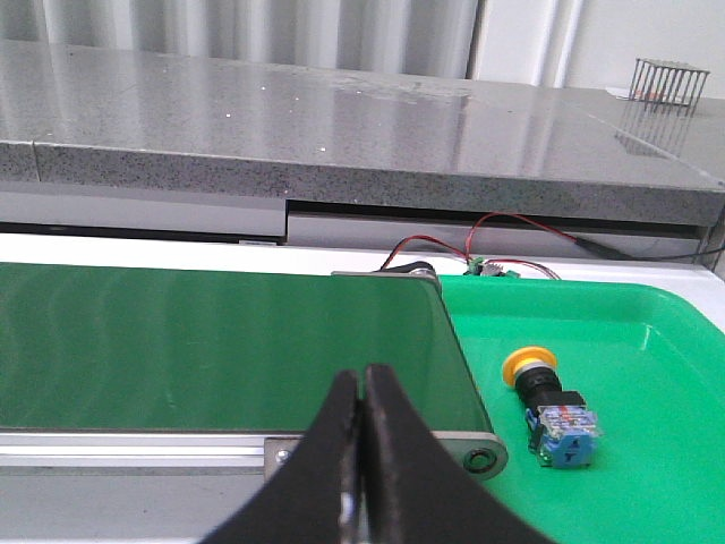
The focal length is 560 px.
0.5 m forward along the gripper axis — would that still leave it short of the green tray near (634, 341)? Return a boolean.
false
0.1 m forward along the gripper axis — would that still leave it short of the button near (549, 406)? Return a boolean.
true
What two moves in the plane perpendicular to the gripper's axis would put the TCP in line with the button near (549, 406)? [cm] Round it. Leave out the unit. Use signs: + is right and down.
(11, 13)
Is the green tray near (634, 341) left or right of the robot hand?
right
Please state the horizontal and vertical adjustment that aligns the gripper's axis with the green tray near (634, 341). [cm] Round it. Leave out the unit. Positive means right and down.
(22, 16)
